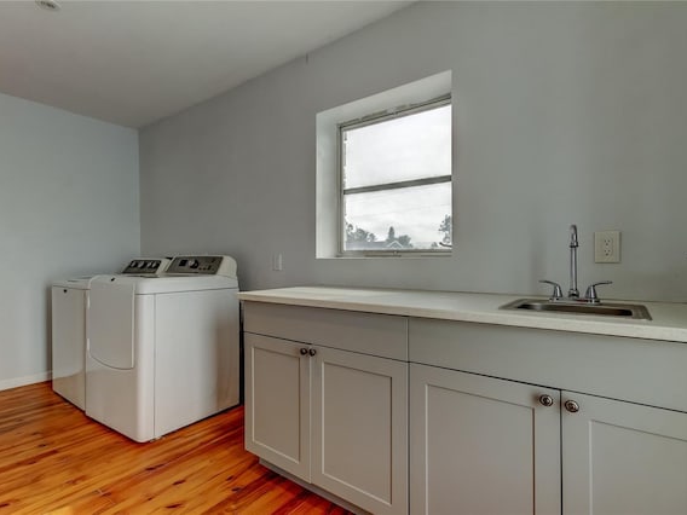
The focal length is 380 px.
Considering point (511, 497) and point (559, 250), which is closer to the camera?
point (511, 497)

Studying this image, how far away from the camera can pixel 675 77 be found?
1.33 metres

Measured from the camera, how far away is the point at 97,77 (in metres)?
2.72

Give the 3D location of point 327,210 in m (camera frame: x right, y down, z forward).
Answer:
(-0.10, -0.30, 2.45)

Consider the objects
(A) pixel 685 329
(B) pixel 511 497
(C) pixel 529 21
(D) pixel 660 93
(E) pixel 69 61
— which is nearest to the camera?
(A) pixel 685 329

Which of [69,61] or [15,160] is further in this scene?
[15,160]

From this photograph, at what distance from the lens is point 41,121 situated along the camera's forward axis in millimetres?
3173

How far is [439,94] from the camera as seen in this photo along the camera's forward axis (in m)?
2.05

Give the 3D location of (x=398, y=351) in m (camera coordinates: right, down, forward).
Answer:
(0.19, 0.33, 1.34)

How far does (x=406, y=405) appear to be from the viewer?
1321mm

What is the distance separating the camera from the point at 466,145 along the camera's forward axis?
70.5 inches

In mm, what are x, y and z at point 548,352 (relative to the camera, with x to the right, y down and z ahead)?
(563, 261, 1056)

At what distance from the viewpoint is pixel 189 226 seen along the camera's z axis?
3.25 meters

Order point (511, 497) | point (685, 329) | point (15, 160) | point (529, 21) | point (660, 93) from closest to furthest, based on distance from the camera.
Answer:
point (685, 329) → point (511, 497) → point (660, 93) → point (529, 21) → point (15, 160)

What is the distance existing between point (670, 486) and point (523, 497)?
0.35 meters

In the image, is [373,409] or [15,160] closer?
[373,409]

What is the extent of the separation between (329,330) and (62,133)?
3.22 metres

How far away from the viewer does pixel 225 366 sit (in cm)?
252

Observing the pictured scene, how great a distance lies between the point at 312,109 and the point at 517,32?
1192 millimetres

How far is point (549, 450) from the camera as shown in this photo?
3.46 feet

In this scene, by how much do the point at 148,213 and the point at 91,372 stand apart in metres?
1.72

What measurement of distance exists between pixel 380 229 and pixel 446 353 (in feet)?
3.92

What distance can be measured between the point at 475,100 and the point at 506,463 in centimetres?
147
